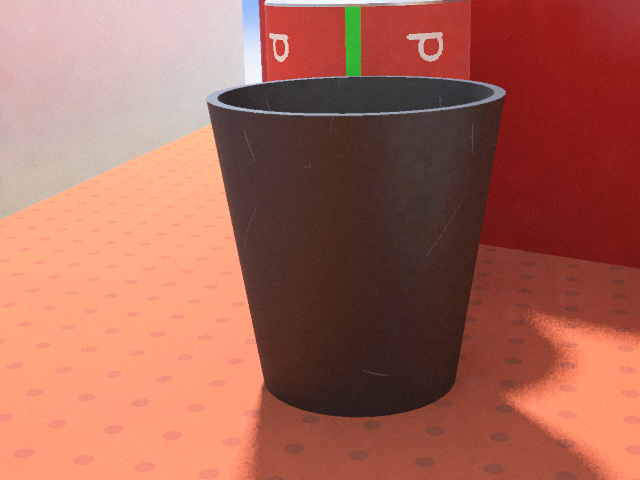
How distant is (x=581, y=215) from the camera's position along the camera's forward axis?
0.390m

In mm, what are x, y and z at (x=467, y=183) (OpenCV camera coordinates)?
(38, -14, 248)

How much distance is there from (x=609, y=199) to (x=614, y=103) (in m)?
0.038

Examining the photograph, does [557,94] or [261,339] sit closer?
[261,339]

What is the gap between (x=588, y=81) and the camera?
0.375m

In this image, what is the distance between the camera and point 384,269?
0.806ft

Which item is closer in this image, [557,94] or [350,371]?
[350,371]

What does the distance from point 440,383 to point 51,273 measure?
0.629ft

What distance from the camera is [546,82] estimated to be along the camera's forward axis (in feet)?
1.264

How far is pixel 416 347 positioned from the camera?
258 mm

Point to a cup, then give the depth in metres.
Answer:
(357, 230), 0.241 metres

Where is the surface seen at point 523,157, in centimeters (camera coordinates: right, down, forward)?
(8.4, -3.4, 39.9)

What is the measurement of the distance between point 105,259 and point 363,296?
0.193 m

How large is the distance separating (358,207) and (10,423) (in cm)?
11.4

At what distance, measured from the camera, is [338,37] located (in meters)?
0.318

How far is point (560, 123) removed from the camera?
0.386m

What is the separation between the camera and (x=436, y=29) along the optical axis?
0.323 meters

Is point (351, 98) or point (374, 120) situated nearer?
point (374, 120)
